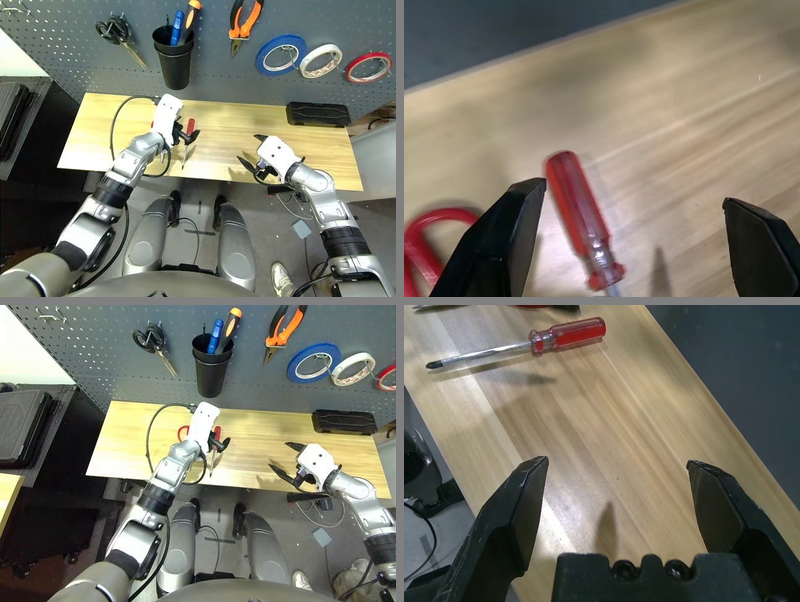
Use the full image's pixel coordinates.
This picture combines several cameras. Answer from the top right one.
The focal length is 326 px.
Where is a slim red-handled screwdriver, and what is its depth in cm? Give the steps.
Pixel: (582, 214)
Edge pixels: (555, 154), (609, 286)
Apparent size = √((609 - 555)² + (286 - 154)²) = 143 px
Physical size ≈ 8.6 cm
Depth = focal length · physical size / apparent size = 326 · 8.6 / 143 = 19.6 cm
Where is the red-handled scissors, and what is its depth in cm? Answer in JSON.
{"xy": [404, 248], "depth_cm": 18.3}
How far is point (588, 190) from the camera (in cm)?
19.8
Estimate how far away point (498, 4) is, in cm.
18.9
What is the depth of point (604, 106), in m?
0.226
